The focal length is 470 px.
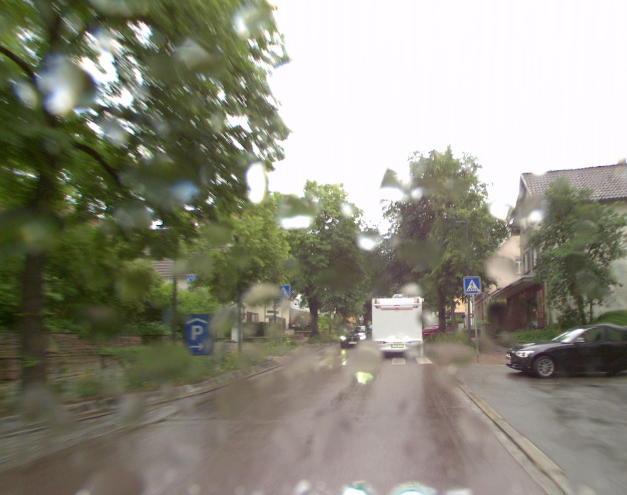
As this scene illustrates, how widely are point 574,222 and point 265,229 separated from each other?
13712mm

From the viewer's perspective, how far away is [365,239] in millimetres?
30976

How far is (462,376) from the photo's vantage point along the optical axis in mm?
11816

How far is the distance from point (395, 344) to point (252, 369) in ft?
23.0

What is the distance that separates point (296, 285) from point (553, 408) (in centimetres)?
2567

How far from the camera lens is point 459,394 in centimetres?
906

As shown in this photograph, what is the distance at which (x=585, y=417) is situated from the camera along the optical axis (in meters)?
6.20

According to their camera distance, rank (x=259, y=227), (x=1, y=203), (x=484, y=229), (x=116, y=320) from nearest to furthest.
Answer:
(x=1, y=203)
(x=259, y=227)
(x=116, y=320)
(x=484, y=229)

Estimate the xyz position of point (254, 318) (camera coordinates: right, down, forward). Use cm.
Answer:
(-580, 735, 4939)

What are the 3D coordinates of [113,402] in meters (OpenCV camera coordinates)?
(-3.67, 2.89, 9.11)

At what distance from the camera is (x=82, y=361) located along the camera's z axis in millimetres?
15229

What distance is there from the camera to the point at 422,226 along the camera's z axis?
86.8 feet

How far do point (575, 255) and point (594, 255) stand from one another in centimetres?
420

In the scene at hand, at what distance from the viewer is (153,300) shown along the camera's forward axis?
889 inches

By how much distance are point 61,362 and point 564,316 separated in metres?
20.7

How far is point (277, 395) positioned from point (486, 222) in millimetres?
17300

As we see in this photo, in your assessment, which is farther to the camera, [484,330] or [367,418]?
[484,330]

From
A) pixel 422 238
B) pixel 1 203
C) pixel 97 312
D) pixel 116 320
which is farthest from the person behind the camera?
pixel 422 238

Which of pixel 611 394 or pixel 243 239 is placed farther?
pixel 243 239

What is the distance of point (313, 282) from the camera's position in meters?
32.5

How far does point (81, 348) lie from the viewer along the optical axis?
54.6 ft

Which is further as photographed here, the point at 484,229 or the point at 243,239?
the point at 484,229

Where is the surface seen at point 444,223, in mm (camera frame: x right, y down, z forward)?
(7364, -1282, 25721)
